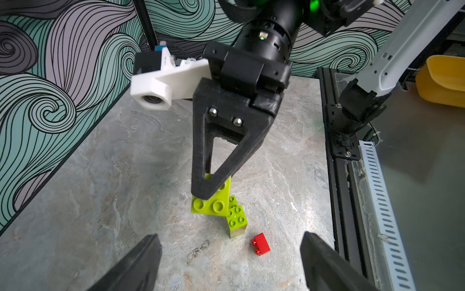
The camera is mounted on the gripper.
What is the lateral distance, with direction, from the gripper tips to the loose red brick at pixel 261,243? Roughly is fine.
Right: 62 mm
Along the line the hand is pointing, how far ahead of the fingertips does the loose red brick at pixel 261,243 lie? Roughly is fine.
141 mm
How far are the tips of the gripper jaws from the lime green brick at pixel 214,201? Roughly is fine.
44 mm
